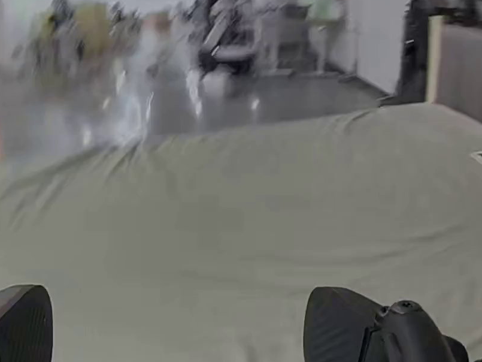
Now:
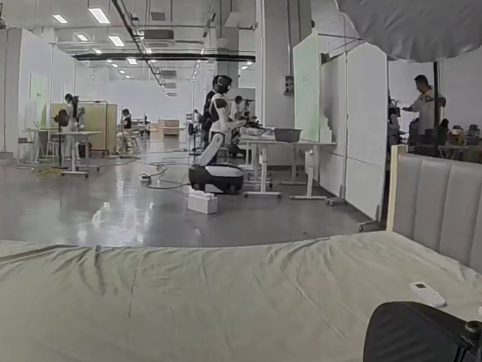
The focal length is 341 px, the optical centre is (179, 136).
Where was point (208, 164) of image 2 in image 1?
[215, 47]
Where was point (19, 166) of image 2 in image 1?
[17, 80]
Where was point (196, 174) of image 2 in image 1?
[205, 58]
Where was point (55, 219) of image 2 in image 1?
[62, 125]
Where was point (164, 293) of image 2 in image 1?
[241, 178]
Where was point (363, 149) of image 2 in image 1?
[376, 24]
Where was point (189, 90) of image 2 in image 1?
out of view
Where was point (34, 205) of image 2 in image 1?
[39, 116]
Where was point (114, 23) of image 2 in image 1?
out of view
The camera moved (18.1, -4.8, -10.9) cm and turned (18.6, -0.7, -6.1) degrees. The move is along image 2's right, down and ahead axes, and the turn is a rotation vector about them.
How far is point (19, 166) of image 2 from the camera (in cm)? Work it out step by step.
In image 1: (17, 80)
Lens distortion: too large to triangulate
Estimated depth ≈ 622.3 cm
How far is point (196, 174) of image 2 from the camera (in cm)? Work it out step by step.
In image 1: (205, 58)
Lens distortion: small
With the camera's turn undone = (205, 58) rotated by (-18.6, 0.7, 6.1) degrees = (211, 173)
Disparity in x = 211 − 196 = 15 px
Pixels from centre = 211 − 179 = 32 px
Depth = (focal length × move right − pixels from centre × move ahead) / disparity = (341 × 18.1 − 32 × (-10.9)) / 15 = (6172.1 − (-348.8)) / 15 = 6520.9 / 15 = 434.7 cm
